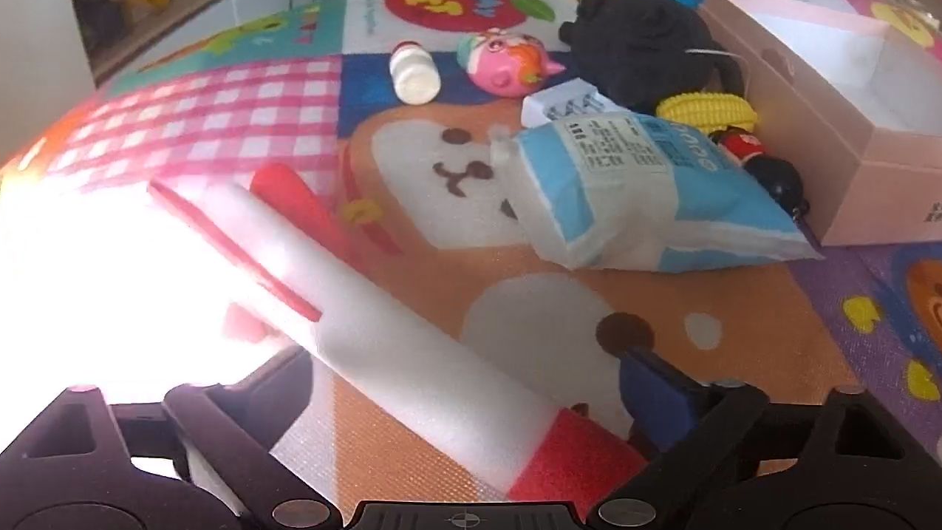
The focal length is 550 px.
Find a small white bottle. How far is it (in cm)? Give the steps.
Location: (414, 72)
Edge pixels: (392, 78), (436, 67)
Size in the image = sqrt((436 - 392)**2 + (78 - 67)**2) = 45 px
Physical size ~ 2.5 cm
Depth = focal length * physical size / size in the image = 550 * 2.5 / 45 = 30.6 cm
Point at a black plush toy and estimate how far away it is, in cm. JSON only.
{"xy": [628, 39], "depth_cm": 27.5}
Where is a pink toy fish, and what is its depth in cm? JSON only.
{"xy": [504, 63], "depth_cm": 30.0}
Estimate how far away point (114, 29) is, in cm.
105.9
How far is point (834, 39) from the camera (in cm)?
35.5
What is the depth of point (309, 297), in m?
0.147
